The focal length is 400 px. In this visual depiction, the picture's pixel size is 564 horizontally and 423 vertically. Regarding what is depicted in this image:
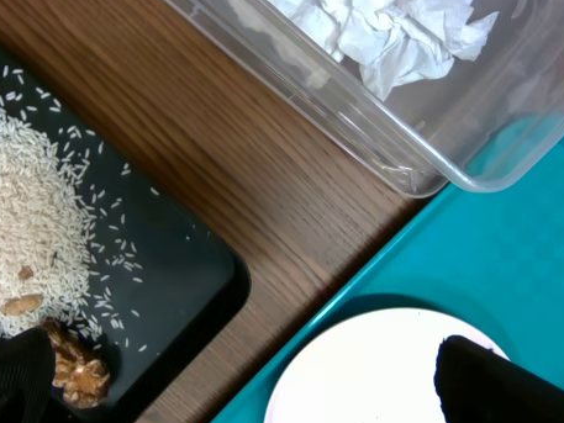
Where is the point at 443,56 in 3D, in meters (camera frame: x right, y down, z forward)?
(0.091, -0.089, 0.235)

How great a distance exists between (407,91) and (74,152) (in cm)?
22.6

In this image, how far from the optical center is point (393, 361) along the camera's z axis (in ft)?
0.969

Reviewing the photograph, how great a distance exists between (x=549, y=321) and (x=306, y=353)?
182 mm

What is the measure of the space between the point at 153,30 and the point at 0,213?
0.161m

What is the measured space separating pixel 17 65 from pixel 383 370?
1.074 feet

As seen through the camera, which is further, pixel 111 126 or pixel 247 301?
pixel 247 301

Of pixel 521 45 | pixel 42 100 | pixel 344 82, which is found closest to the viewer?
pixel 344 82

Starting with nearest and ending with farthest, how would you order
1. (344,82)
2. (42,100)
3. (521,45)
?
(344,82) → (42,100) → (521,45)

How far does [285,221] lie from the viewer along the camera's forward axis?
283 millimetres

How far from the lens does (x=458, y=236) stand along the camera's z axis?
296 millimetres

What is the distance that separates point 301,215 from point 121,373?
17.2 cm

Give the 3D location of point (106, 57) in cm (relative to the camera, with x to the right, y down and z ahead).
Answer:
(-11.7, -10.3, 25.7)

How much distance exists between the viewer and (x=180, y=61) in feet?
0.863

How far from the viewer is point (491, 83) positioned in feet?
0.916

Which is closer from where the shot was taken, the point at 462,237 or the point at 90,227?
the point at 90,227

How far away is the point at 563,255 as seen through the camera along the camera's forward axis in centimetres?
30.6

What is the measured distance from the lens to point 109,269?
26.9 centimetres

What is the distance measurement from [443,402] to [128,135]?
0.787 ft

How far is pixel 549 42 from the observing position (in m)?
0.286

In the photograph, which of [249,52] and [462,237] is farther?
[462,237]

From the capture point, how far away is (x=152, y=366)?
28.2 centimetres

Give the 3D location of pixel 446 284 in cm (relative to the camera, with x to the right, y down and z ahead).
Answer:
(11.7, 5.2, 29.9)
